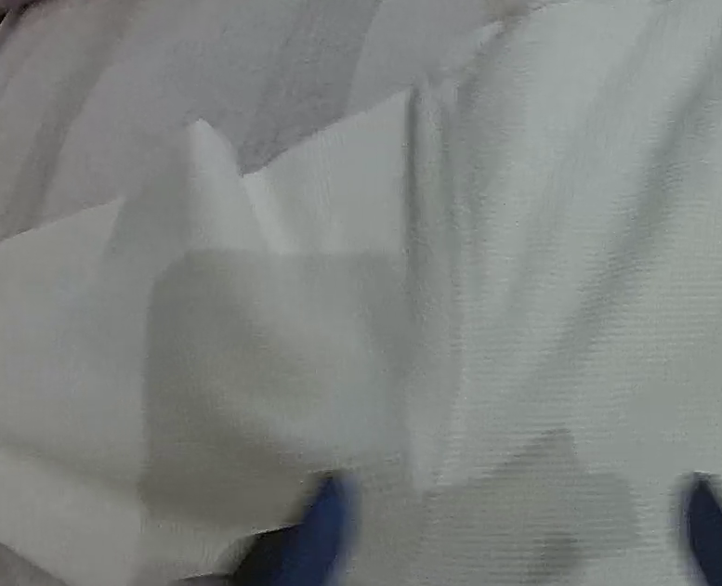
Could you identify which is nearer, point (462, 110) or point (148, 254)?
point (462, 110)

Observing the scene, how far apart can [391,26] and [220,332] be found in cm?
16.3

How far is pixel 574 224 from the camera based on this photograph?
0.185 m

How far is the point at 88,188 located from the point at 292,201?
158 millimetres

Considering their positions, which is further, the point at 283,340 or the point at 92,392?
the point at 92,392

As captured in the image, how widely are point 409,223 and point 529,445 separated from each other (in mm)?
92

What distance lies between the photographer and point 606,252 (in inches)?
6.99

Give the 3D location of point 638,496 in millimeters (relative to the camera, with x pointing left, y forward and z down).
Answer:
(-80, 147, 60)

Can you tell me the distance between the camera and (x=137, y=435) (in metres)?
0.233

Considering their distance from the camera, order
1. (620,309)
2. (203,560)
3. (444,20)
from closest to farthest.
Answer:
(620,309), (203,560), (444,20)

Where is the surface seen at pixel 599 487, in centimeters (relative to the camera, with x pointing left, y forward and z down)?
(-6.9, 15.3, 5.8)

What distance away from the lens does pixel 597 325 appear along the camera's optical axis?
6.71 inches

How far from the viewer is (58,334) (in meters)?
0.279

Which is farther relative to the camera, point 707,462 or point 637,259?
point 637,259

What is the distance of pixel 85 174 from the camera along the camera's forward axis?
323 mm

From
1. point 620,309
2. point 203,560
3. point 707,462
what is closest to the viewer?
point 707,462

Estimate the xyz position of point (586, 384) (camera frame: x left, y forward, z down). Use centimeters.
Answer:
(-6.9, 16.5, 2.8)

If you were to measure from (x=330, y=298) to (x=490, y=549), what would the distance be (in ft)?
0.346

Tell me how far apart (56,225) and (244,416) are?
0.199m

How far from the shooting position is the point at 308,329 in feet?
0.700

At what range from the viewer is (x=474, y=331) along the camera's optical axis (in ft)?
0.611

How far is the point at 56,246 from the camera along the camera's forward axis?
0.308 metres

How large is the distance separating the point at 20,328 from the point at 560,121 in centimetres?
30.5
